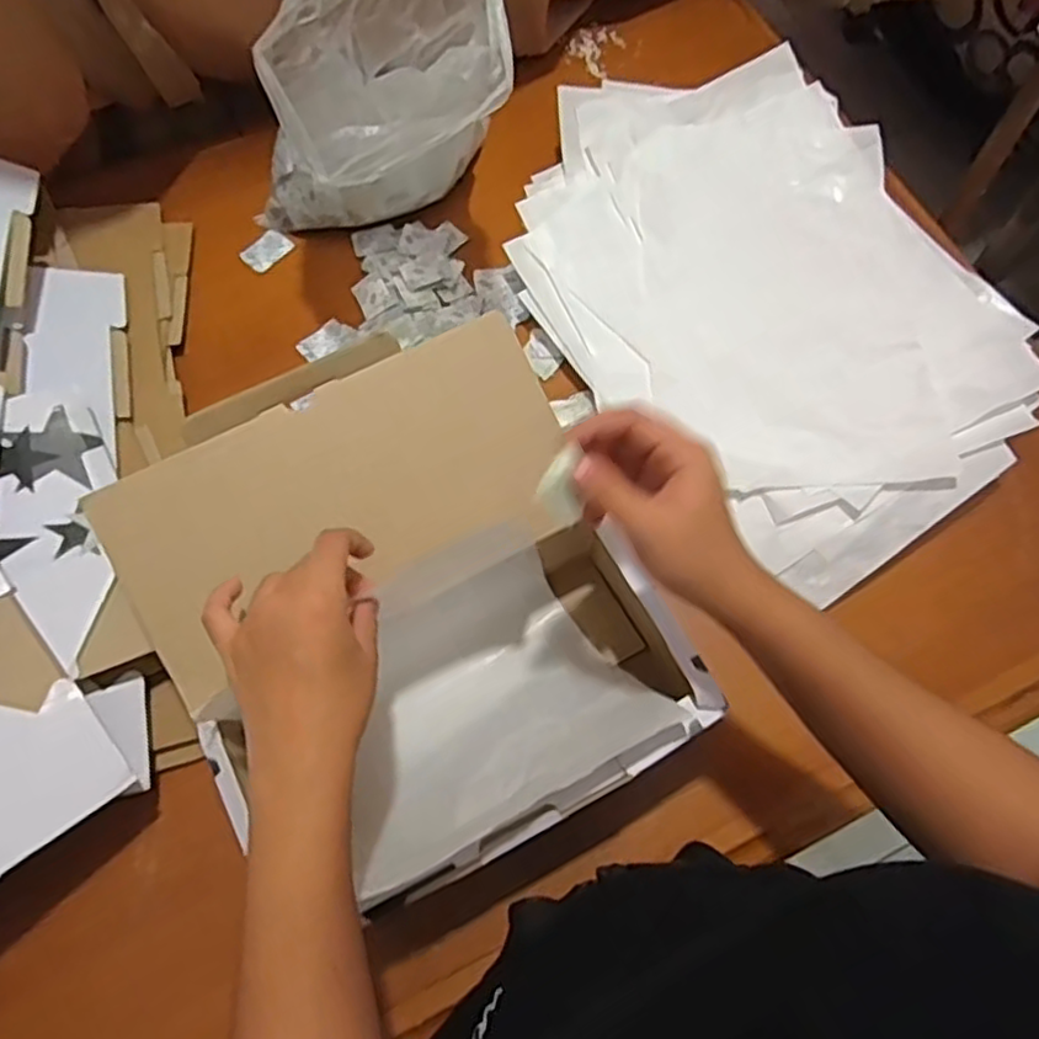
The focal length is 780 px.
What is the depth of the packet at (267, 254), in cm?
69.2
